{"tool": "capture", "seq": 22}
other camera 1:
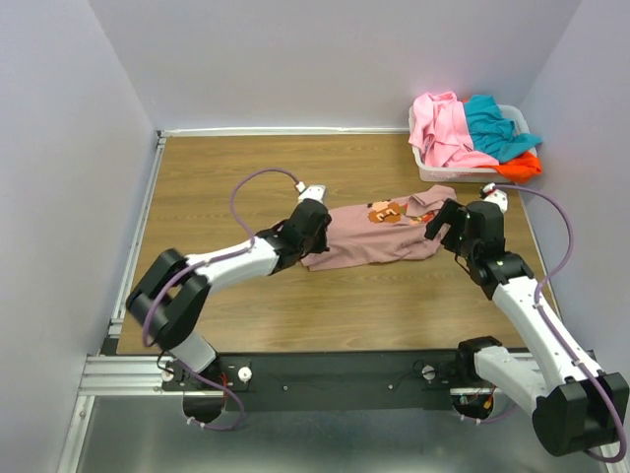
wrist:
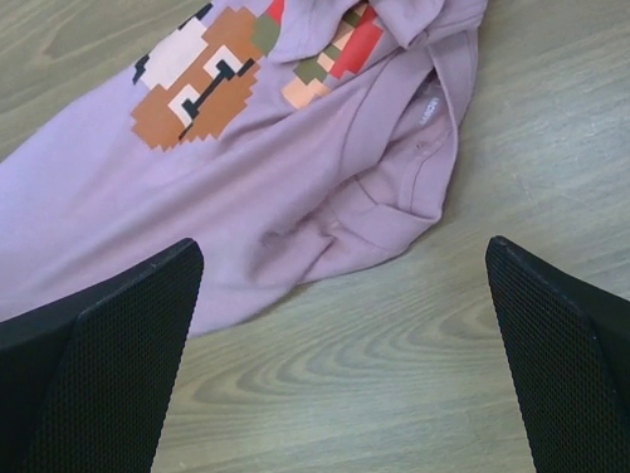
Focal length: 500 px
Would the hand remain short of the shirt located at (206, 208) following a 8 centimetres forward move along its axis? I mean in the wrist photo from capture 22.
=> yes
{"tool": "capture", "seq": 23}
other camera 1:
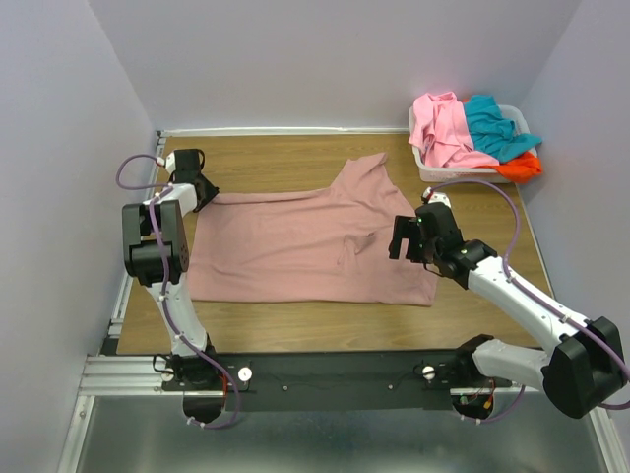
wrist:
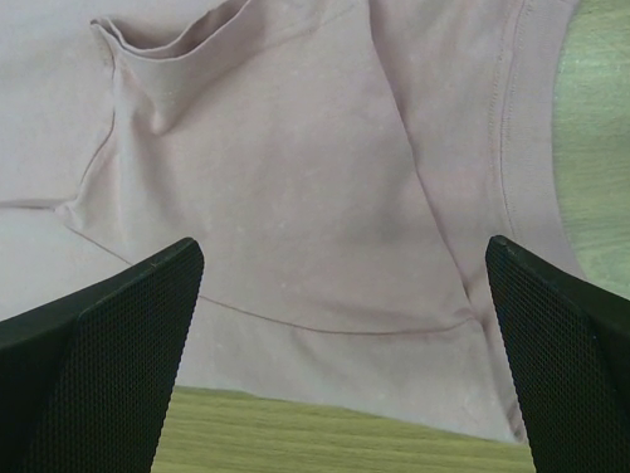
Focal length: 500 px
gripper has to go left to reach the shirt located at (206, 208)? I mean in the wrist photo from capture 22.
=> yes
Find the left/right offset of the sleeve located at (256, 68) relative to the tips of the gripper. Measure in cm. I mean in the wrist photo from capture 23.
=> It comes to 4.5 centimetres to the left.
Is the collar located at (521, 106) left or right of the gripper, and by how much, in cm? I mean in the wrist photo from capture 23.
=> It comes to 8.0 centimetres to the right.
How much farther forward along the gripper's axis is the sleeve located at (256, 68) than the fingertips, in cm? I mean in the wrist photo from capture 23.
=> Close to 12.2 centimetres.
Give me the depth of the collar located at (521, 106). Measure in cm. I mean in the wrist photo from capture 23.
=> It's 22.6 centimetres away.
